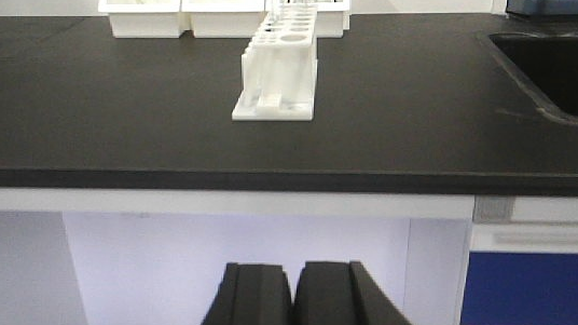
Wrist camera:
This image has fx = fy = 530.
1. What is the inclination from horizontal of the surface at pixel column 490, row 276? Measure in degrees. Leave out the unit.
88
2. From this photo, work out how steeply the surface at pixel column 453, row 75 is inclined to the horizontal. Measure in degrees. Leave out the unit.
0
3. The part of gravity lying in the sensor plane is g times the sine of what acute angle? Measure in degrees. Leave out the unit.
63
